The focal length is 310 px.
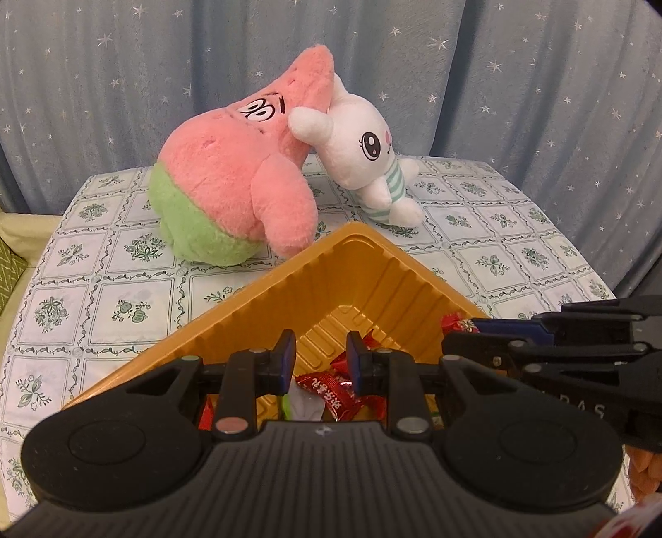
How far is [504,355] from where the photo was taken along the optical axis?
4.90 inches

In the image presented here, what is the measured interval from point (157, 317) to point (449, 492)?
0.267 metres

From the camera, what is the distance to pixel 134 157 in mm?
585

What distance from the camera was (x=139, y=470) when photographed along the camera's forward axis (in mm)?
40

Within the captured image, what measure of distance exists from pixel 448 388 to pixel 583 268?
0.478 meters

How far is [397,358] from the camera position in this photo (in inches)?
3.74

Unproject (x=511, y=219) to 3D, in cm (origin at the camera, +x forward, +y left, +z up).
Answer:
(43.2, -30.7, 7.0)

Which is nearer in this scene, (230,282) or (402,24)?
(230,282)

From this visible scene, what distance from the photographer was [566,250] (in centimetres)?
39.0

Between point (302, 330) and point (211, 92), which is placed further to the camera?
point (211, 92)

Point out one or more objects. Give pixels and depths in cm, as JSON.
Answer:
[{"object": "green floral check", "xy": [124, 306], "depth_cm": 24.6}, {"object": "ribbed orange plastic tray", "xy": [375, 269], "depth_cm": 24.5}, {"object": "blue star-print curtain", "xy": [124, 83], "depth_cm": 45.9}, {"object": "striped shirt", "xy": [396, 182], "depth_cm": 33.5}]

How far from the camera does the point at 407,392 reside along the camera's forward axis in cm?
7.3

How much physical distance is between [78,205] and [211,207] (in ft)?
0.976

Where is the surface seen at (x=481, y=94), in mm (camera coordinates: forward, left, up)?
(518, -334, 354)

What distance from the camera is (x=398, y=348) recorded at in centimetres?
25.0

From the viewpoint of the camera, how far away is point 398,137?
0.530 meters

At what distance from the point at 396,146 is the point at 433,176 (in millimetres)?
101

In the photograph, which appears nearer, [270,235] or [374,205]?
[270,235]
